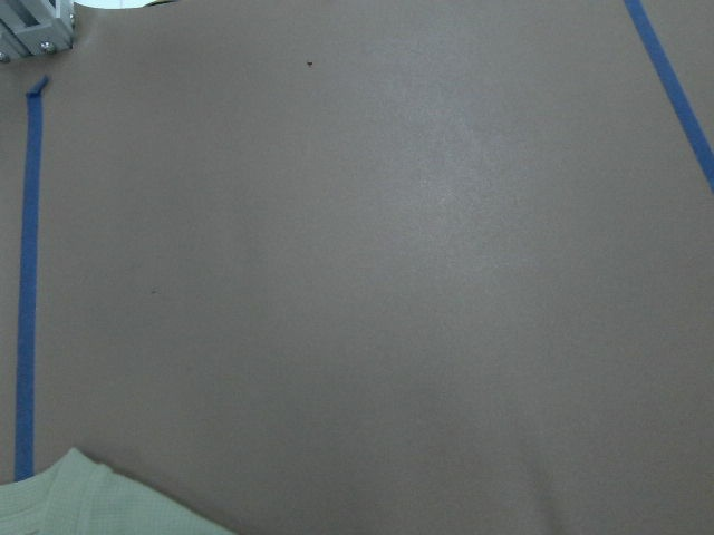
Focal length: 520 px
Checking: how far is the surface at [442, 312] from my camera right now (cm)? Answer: I'd estimate 27.6 cm.
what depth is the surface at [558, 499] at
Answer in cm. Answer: Around 24.2 cm.
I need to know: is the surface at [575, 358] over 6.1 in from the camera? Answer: Yes.
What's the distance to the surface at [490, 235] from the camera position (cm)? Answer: Somewhere near 28.9 cm.
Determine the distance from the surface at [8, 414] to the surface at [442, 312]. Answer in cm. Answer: Approximately 23.8 cm.
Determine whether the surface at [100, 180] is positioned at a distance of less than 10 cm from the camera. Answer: No.
